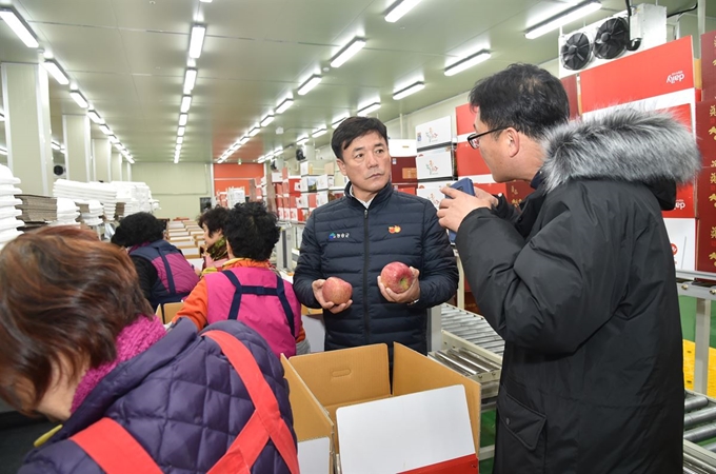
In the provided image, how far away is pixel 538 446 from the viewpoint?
3.59 ft

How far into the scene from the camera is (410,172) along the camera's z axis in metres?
7.79

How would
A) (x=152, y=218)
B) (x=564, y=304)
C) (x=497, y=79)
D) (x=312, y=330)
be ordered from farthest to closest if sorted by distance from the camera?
(x=152, y=218) > (x=312, y=330) > (x=497, y=79) > (x=564, y=304)

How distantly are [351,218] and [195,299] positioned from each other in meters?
0.81

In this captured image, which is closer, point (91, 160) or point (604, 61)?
point (604, 61)

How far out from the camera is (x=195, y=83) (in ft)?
36.1

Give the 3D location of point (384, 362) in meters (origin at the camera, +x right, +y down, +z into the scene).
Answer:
(0.11, 0.53, 1.88)

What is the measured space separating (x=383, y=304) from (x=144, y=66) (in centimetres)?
964

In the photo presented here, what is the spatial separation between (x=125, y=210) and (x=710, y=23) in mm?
10539

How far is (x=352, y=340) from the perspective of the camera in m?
2.08

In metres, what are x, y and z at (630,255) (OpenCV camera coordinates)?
(0.59, 0.04, 0.98)

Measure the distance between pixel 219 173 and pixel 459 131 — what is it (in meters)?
26.2

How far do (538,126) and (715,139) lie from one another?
158 cm

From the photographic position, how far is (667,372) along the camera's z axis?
104 cm

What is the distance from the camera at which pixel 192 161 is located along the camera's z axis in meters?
28.7

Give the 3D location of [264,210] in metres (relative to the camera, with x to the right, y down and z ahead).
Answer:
(-0.51, -0.15, 2.46)

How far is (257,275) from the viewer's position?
85.7 inches

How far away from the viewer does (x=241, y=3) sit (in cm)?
676

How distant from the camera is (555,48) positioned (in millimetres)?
9422

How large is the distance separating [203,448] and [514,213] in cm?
122

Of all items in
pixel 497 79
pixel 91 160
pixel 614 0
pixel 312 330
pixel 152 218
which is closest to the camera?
pixel 497 79

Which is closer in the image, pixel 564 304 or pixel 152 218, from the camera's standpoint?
pixel 564 304
